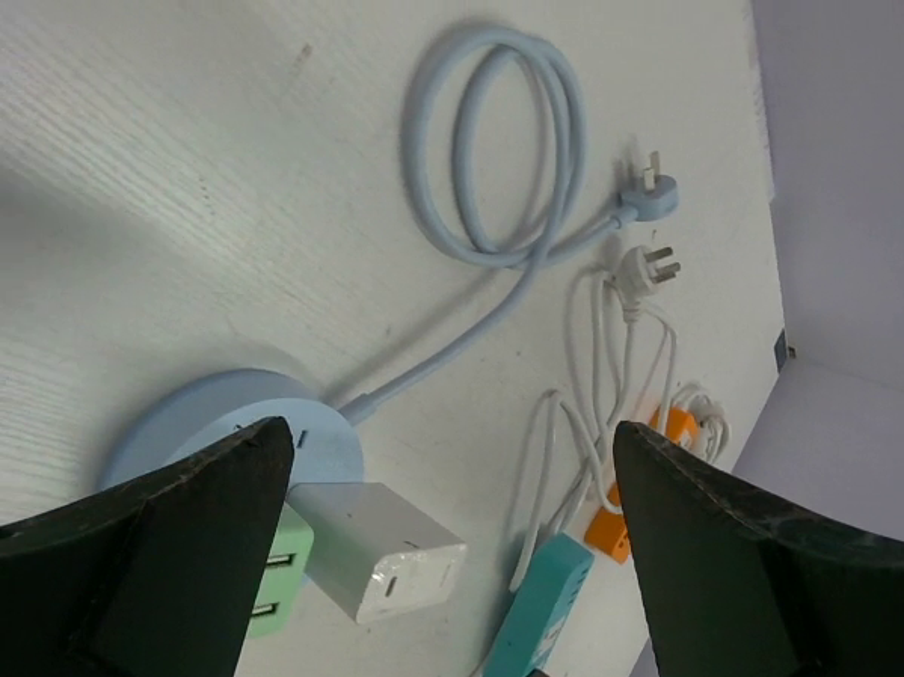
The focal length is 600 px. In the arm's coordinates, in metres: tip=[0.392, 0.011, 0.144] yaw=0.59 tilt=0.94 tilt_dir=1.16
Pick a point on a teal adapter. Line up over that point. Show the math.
Teal adapter: pixel (562, 564)
Where the gripper would land: (214, 322)
Error right in the picture ≈ 0.203 m
Error up in the picture ≈ -0.239 m
Picture right, in the arm's axes = (cos(yaw), sin(yaw)) = (cos(0.59), sin(0.59)) = (0.831, 0.556)
Picture up, in the arm's axes = (-sin(yaw), cos(yaw)) = (-0.556, 0.831)
Move = error right × picture right + error up × picture up = 0.203 × (0.831, 0.556) + (-0.239) × (-0.556, 0.831) = (0.302, -0.086) m
Goal = tip + move = (0.392, 0.011) + (0.302, -0.086) = (0.694, -0.075) m
Length of the move = √(0.302² + (-0.086)²) = 0.314 m
Lined up to begin with (within 0.02 m)? 0.314 ≥ 0.02, so no
